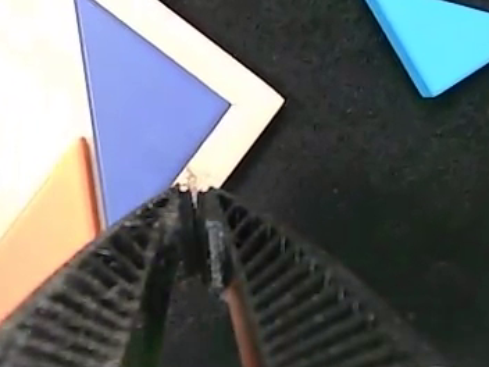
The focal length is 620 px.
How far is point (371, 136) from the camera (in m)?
0.164
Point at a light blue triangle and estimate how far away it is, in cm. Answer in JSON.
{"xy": [448, 36], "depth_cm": 15.9}
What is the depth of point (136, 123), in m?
0.153
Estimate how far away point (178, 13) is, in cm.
15.9
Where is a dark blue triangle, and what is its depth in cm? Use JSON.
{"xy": [142, 103], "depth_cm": 15.4}
